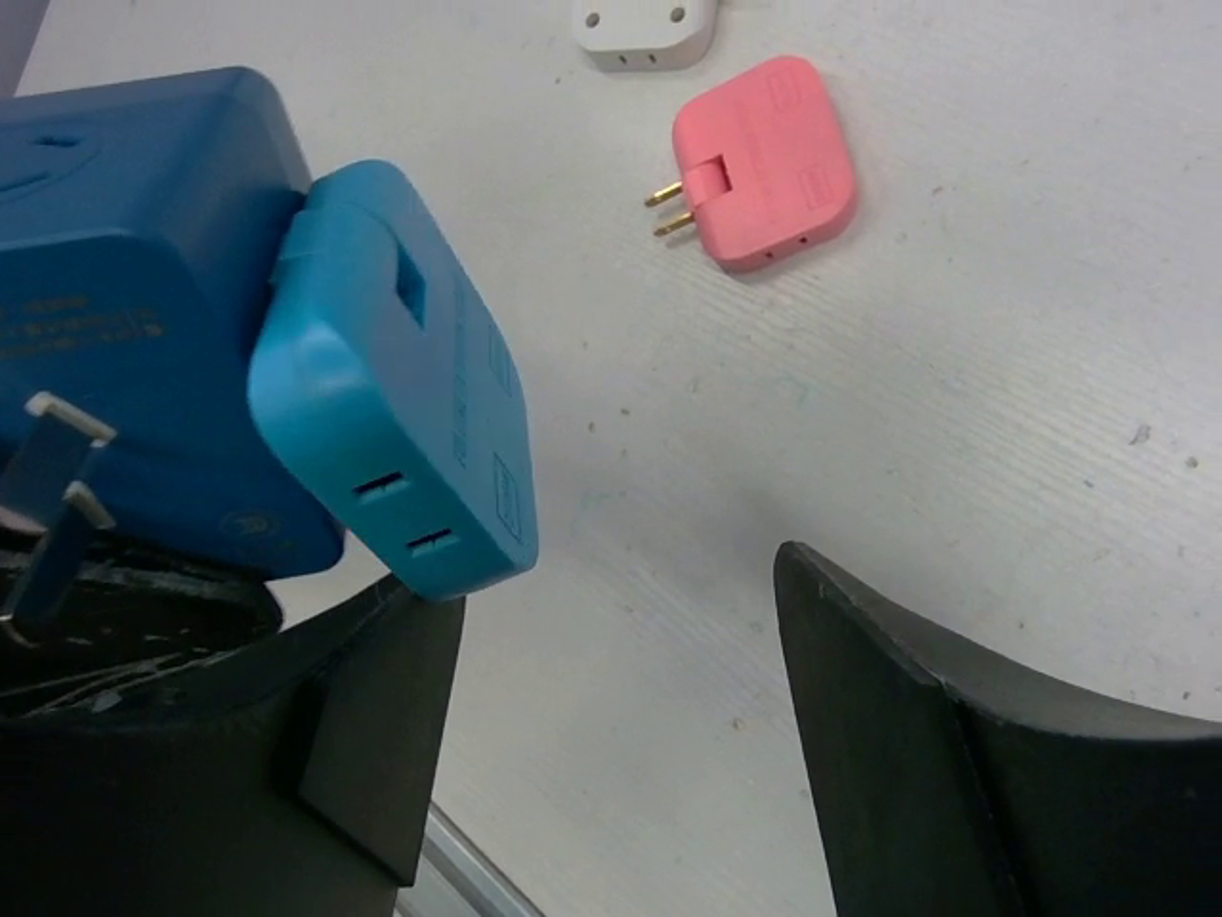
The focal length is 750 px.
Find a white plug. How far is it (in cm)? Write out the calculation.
Location: (621, 33)
Endpoints: (575, 35), (711, 35)
Apparent span = 711 - 575 = 136 px
True span ≈ 5.4 cm
Distance from the camera = focal length · true span / apparent span = 750 · 5.4 / 136 = 29.8 cm
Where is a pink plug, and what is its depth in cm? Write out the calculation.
Location: (766, 182)
Endpoints: (712, 90), (779, 256)
Apparent span = √((779 - 712)² + (256 - 90)²) = 179 px
True span ≈ 6.6 cm
Distance from the camera = focal length · true span / apparent span = 750 · 6.6 / 179 = 27.7 cm
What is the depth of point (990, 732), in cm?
6.3
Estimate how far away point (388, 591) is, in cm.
11.4
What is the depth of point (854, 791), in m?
0.100
